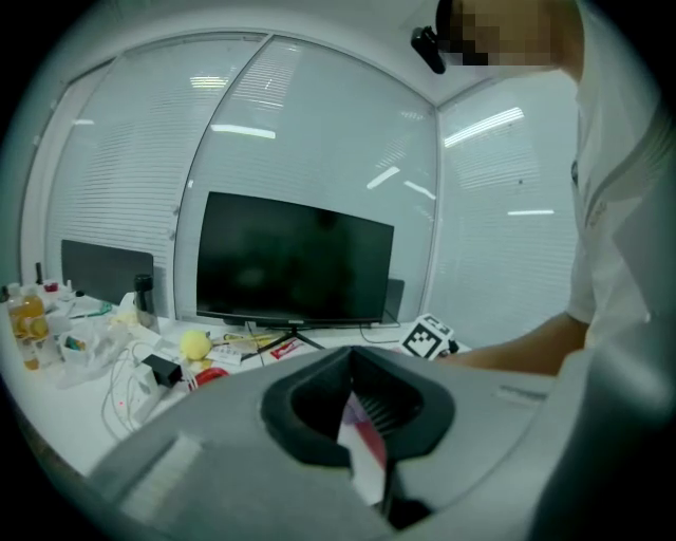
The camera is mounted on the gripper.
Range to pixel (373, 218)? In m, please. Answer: It's about 0.771 m away.
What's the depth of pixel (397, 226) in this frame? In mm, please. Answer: Roughly 833 mm from the viewpoint.
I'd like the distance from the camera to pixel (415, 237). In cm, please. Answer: Depth: 89.0 cm.
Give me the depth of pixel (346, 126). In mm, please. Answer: Looks like 650 mm.
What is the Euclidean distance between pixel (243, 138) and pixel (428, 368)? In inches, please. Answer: I get 34.6 in.
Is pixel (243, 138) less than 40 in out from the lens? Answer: Yes
